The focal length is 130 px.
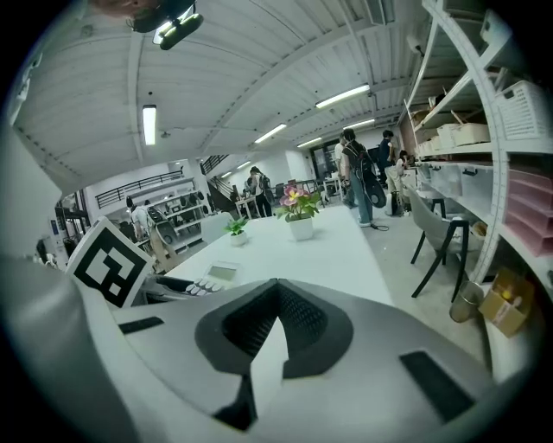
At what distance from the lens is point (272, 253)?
0.345 metres

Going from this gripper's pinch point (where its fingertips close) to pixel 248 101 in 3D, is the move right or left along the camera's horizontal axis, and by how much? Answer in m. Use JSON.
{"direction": "left", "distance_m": 0.608}

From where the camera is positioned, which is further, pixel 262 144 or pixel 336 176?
pixel 262 144

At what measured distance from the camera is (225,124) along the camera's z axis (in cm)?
262.6

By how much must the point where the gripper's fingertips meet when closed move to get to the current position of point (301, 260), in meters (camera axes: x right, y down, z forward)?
(0.055, 0.045, 0.177)

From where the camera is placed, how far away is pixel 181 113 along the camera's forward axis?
6.025 ft

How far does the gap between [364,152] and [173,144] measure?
4.563 m

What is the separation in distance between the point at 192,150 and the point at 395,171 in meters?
5.755

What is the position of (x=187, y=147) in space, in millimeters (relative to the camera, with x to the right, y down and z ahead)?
(-2903, -2179, 3343)

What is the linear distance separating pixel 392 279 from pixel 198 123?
4379 mm

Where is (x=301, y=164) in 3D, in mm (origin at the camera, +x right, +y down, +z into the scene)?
(822, -2015, 4859)

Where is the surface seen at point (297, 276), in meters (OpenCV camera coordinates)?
(0.034, 0.114, 0.235)

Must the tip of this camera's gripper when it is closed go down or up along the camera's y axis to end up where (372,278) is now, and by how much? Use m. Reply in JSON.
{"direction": "down", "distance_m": 0.046}

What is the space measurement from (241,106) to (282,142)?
8.914 feet

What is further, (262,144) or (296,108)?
(262,144)

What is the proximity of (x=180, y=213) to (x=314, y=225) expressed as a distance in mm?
3881

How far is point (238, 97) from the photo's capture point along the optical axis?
6.652 feet

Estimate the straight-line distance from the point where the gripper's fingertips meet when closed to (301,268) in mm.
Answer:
164

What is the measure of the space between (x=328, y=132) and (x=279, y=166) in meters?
2.384

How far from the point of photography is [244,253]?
381mm

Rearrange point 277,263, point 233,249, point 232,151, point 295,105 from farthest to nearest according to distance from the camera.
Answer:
point 232,151
point 295,105
point 233,249
point 277,263

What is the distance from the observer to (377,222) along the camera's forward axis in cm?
201.5

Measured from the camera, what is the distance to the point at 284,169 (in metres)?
4.755

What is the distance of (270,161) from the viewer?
485.4 cm

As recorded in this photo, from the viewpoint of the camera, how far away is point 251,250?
39.4cm

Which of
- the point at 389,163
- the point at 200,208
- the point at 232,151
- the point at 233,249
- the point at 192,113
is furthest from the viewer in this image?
the point at 232,151
